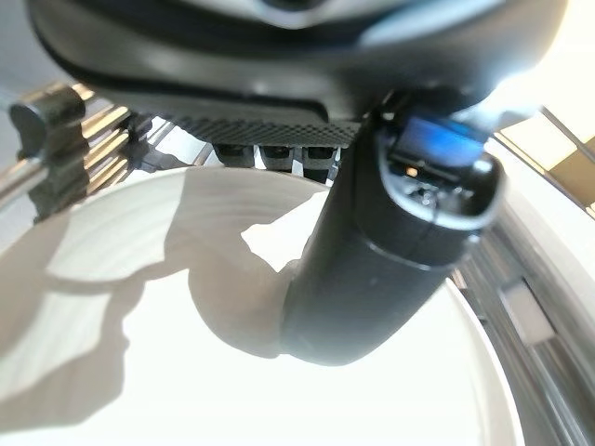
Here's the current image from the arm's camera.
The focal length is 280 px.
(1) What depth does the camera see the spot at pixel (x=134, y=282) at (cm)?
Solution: It's 11.7 cm away.
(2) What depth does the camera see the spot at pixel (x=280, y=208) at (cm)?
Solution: It's 12.8 cm away.
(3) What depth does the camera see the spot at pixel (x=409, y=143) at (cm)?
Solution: It's 5.1 cm away.
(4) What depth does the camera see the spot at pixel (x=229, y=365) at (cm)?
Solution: It's 10.7 cm away.
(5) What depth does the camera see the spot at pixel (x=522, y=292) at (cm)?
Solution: It's 19.4 cm away.
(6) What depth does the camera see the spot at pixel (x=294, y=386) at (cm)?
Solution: It's 10.3 cm away.
